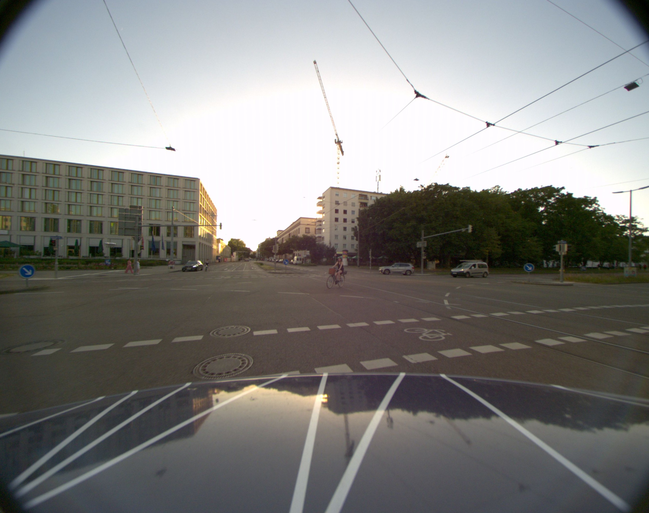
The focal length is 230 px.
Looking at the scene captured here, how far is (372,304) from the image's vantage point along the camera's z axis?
875 centimetres

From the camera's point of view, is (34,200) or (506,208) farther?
(34,200)

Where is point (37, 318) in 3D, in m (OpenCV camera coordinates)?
(-7.94, 1.65, 6.27)

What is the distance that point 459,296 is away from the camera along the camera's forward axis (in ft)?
36.3

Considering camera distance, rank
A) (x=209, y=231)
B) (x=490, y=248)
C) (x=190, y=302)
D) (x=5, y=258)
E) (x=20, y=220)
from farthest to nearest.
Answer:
(x=209, y=231), (x=20, y=220), (x=5, y=258), (x=490, y=248), (x=190, y=302)

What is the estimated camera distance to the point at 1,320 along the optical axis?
6.17 m

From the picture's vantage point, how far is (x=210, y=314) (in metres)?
6.87

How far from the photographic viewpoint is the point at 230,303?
844 cm

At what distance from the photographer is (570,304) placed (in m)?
9.40

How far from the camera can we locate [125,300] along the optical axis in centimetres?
888

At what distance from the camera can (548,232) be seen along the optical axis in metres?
45.6

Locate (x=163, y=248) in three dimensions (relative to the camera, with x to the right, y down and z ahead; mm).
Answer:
(-37319, -2367, 52406)

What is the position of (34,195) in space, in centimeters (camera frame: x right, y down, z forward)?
(-6417, -1407, 5025)

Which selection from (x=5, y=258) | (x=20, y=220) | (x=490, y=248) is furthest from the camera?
(x=20, y=220)

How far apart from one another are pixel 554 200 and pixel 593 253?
1363 centimetres

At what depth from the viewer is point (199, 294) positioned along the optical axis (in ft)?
34.8

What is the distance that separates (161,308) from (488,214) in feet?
176

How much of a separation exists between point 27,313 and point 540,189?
71156 millimetres

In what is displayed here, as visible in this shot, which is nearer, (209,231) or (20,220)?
(20,220)

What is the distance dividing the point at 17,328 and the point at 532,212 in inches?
2704

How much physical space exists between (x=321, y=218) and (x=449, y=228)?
4945 cm

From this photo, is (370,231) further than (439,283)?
Yes

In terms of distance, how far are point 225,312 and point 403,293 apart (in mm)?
8569
